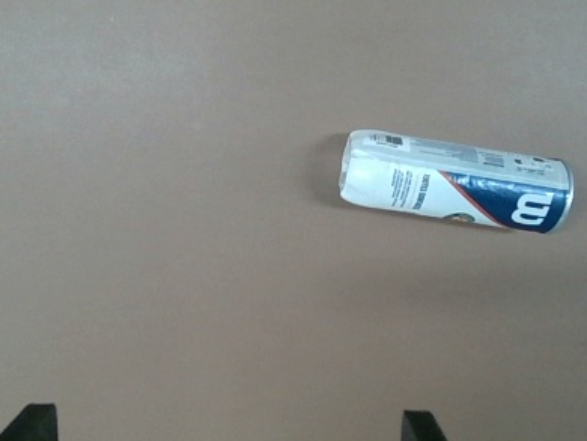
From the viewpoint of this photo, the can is 54.3 cm away.
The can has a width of 7.0 cm.
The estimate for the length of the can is 21.8 cm.
